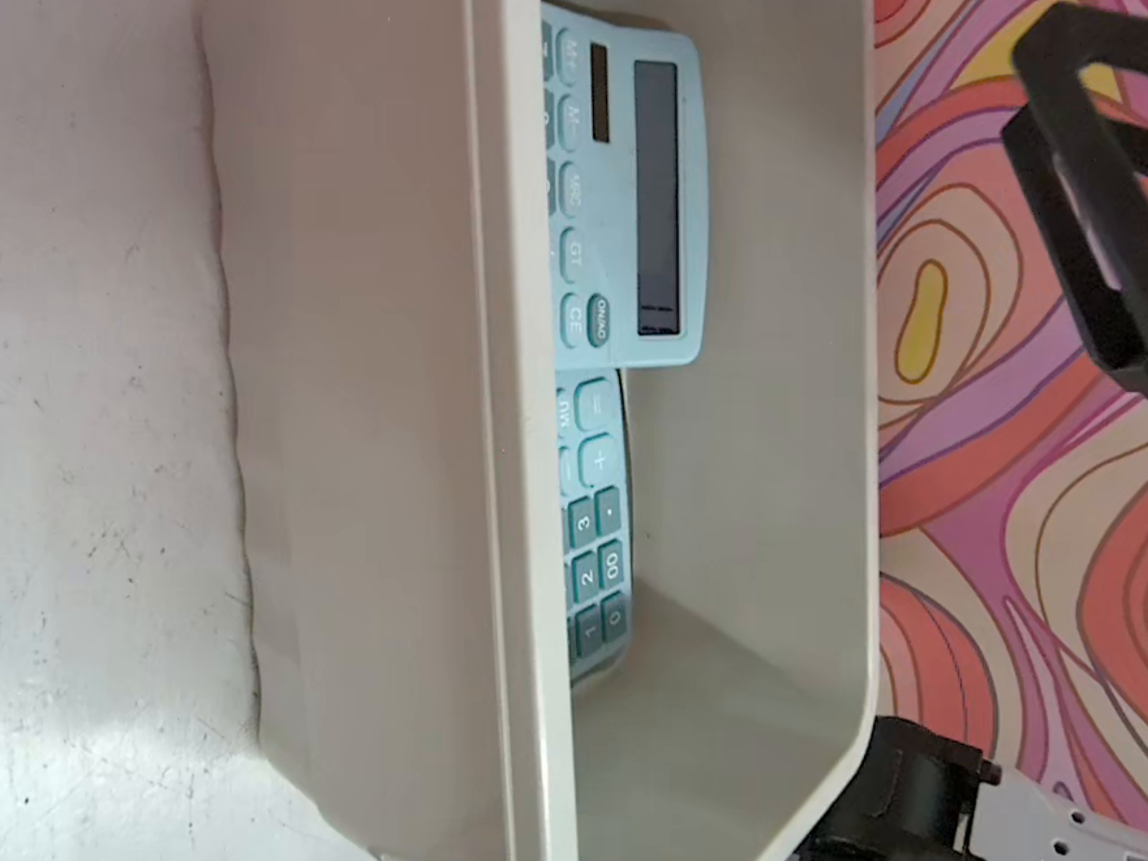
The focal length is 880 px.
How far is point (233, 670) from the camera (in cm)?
29.3
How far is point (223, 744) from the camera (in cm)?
29.0
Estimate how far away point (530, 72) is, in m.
0.169
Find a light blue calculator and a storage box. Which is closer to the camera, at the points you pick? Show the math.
Light blue calculator: pixel (624, 116), depth ≈ 32.5 cm
Storage box: pixel (425, 469), depth ≈ 20.3 cm
Compare the depths: 20.3 < 32.5
Closer: storage box
